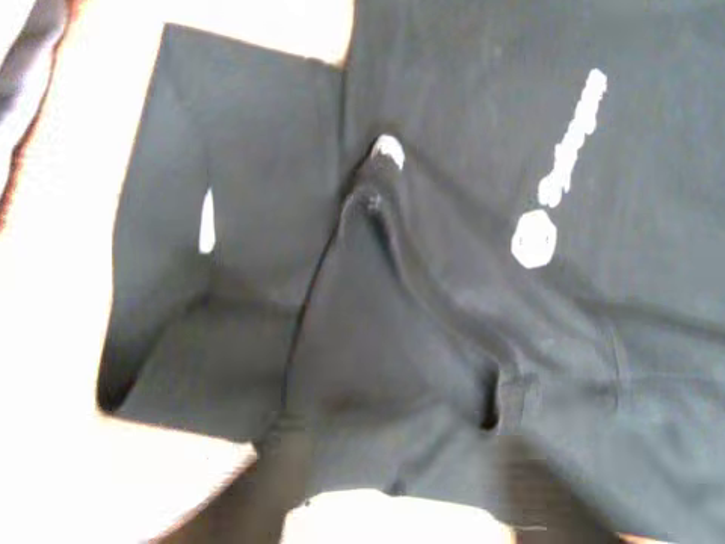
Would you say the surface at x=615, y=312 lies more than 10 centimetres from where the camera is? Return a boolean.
True

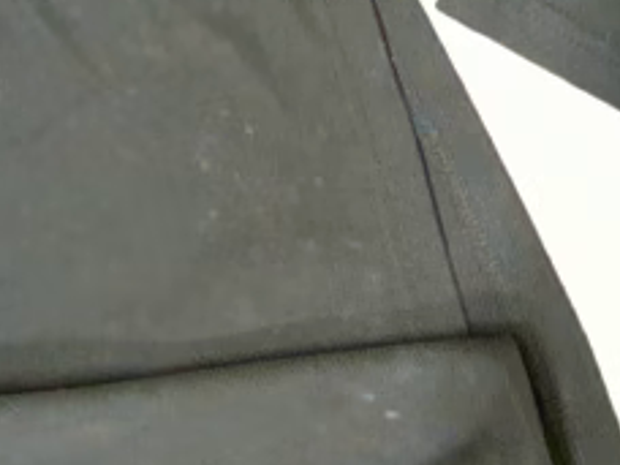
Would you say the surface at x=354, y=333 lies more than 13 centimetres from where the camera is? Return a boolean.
True

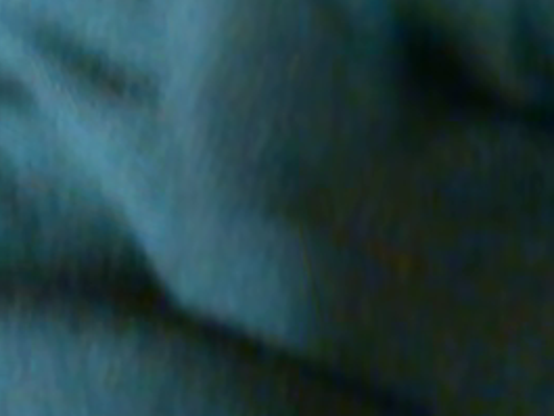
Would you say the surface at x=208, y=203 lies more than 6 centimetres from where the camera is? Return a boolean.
True

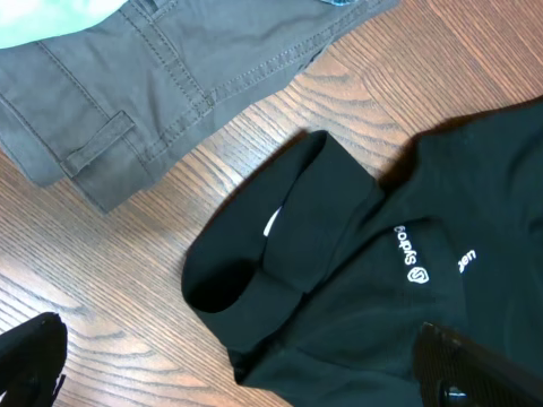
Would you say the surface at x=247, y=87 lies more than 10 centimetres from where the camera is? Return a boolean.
True

